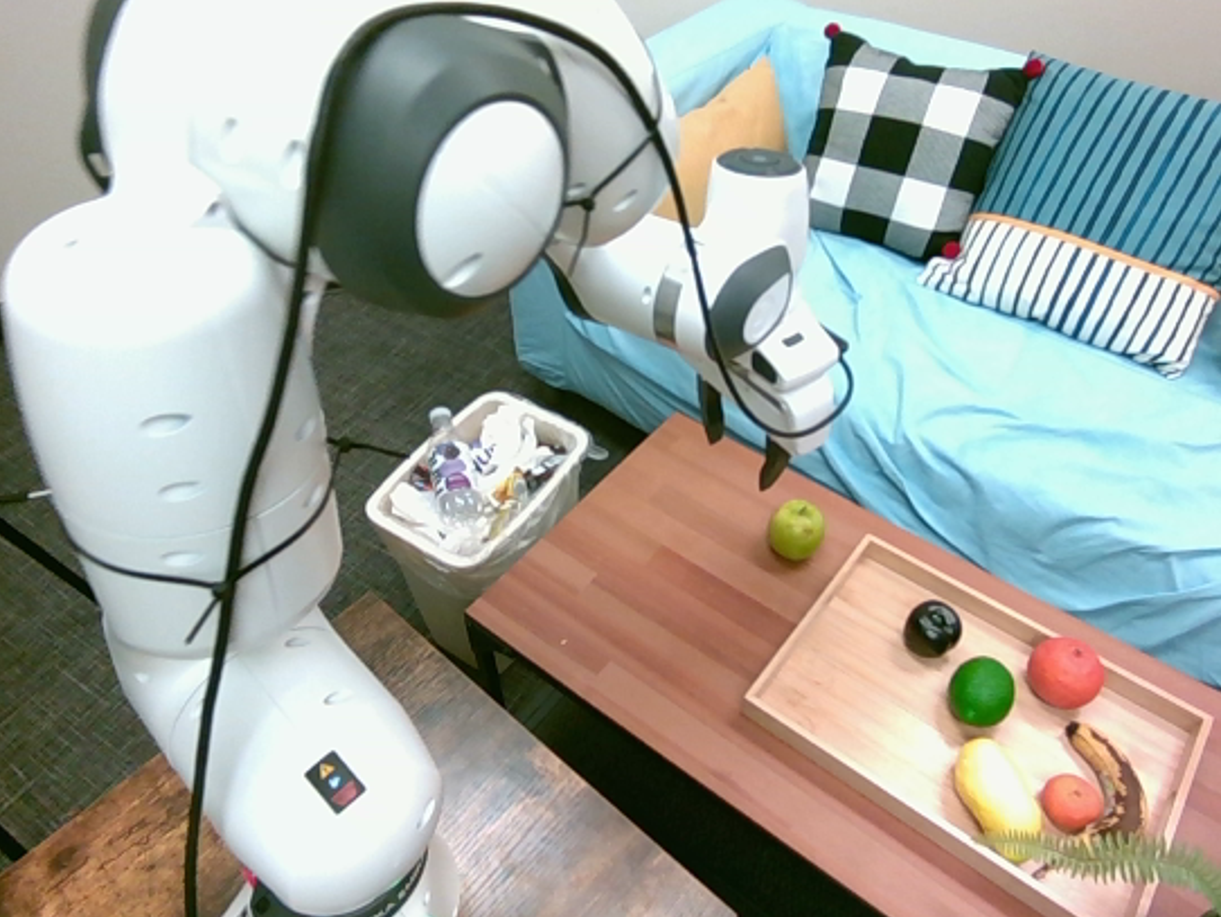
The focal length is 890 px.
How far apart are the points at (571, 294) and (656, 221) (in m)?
0.091
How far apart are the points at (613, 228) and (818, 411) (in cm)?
35.2
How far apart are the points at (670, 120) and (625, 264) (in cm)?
21.7
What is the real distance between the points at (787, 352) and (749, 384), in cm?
8.0
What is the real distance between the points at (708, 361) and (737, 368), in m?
0.047
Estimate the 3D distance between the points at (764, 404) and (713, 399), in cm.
10.9
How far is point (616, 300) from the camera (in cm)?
71.5
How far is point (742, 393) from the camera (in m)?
0.864
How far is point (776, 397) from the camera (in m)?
0.819
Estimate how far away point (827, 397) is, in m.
0.794
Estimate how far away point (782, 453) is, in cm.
88.2
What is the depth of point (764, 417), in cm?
84.6
